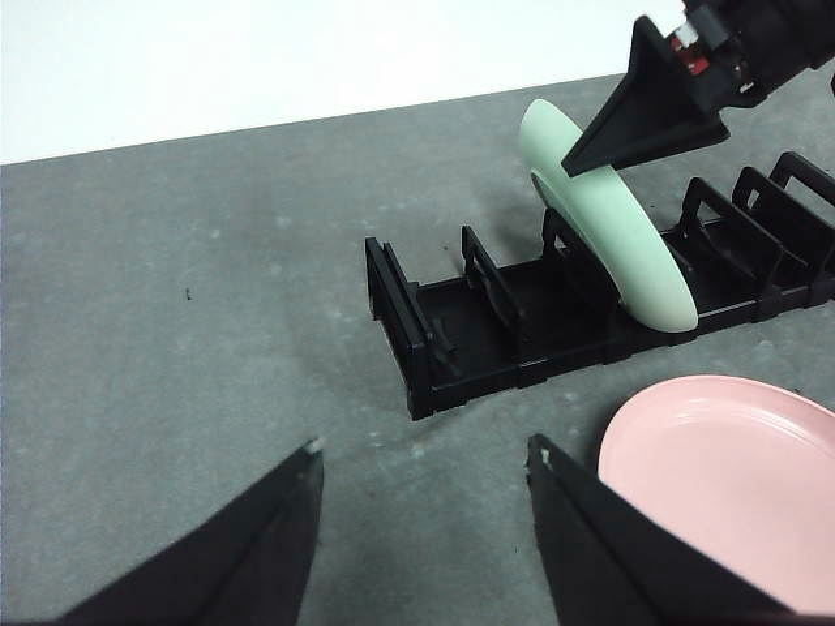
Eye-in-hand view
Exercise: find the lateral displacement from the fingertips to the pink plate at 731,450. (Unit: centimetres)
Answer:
20 cm right
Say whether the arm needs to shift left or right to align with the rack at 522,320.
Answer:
right
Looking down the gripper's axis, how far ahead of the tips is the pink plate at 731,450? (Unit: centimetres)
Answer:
24 cm
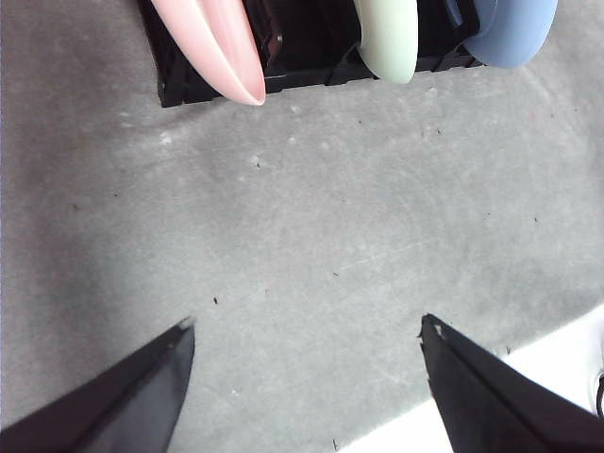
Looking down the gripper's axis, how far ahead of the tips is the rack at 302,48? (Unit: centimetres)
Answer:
33 cm
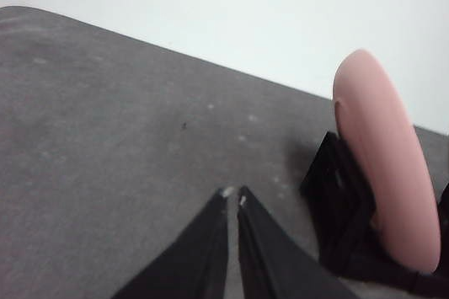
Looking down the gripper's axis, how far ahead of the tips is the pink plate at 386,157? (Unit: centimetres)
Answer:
13 cm
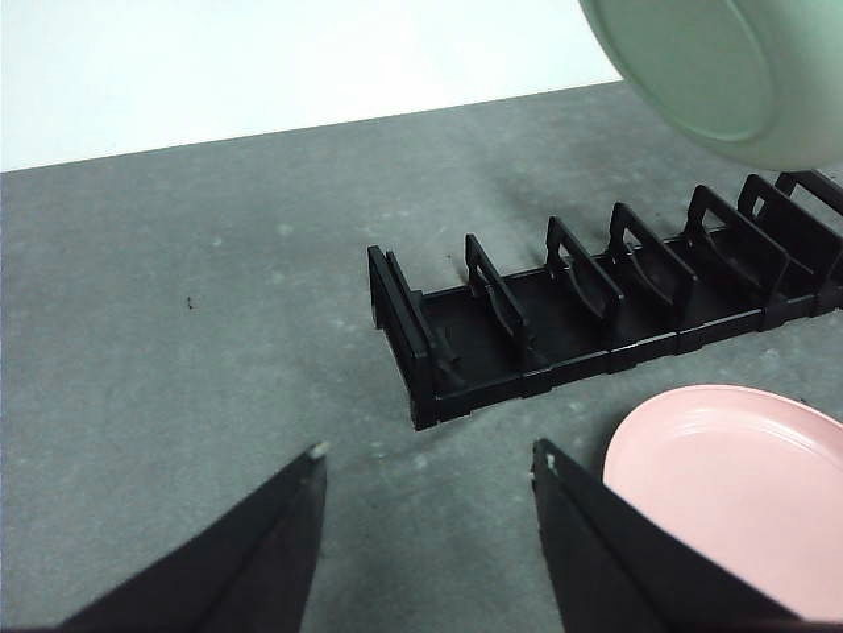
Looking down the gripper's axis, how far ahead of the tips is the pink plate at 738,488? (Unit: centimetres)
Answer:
22 cm
